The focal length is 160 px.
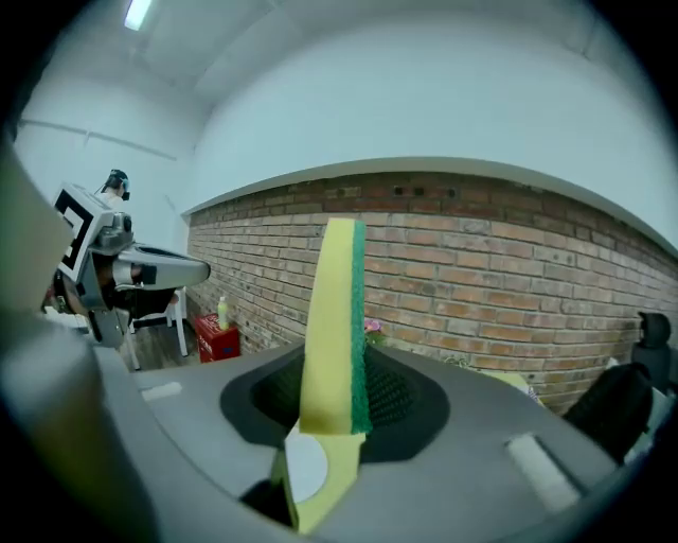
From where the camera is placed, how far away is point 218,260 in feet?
3.592

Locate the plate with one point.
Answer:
[296, 466]

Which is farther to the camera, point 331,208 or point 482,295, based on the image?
point 331,208

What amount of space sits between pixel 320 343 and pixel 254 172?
910 mm

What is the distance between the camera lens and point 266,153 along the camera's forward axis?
66.8cm

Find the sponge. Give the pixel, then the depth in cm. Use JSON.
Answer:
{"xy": [332, 319], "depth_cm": 10.3}

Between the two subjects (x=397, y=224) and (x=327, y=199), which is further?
(x=327, y=199)

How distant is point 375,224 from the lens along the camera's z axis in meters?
0.595

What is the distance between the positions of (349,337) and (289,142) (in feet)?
2.679

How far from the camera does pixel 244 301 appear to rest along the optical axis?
0.927 meters

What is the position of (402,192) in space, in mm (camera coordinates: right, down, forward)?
(236, -275, 551)

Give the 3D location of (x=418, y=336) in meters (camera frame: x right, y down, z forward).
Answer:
(0.288, 0.258, 0.517)

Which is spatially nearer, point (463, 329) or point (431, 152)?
point (431, 152)

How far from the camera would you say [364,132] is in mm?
456

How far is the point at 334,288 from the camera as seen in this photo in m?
0.111

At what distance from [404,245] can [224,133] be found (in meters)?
1.673

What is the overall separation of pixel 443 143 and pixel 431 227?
0.899ft

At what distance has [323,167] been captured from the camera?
1.772 feet

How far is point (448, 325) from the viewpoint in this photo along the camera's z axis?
0.476 meters
